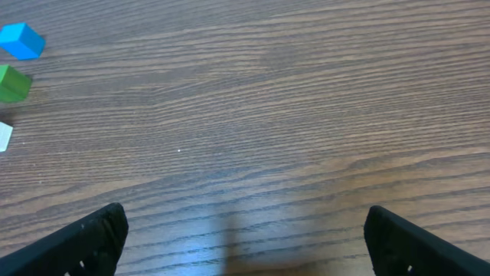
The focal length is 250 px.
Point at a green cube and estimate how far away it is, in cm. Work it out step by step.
Location: (14, 81)
Edge pixels: (15, 70), (15, 101)
Apparent size = 101 - 70 = 31 px
Actual size ≈ 3.2 cm
Distance = focal length · actual size / apparent size = 250 · 3.2 / 31 = 25.8 cm
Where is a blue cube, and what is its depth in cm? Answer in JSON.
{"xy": [21, 41], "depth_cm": 27.3}
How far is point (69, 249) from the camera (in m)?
0.070
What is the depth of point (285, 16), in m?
0.262
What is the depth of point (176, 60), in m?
0.256
